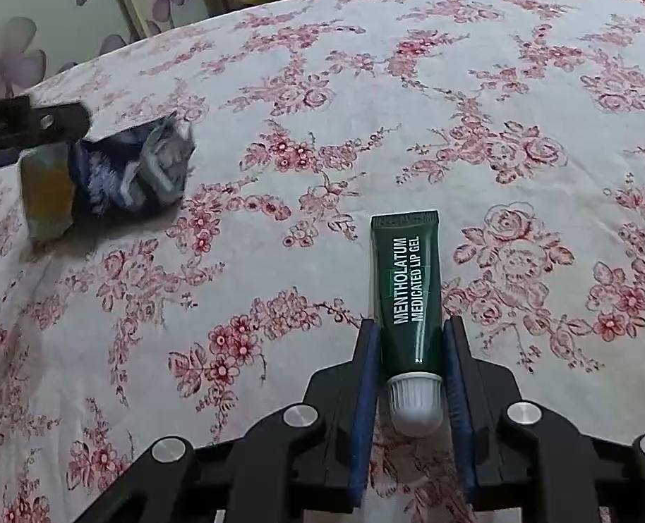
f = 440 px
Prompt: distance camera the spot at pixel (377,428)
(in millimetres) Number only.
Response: 119

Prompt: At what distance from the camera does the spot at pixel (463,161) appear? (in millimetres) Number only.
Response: 171

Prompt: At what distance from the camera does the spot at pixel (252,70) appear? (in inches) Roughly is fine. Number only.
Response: 10

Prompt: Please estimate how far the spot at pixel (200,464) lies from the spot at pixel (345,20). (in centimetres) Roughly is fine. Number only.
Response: 30

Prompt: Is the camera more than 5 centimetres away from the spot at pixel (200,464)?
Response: Yes.

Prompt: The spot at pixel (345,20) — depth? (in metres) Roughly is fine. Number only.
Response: 0.28

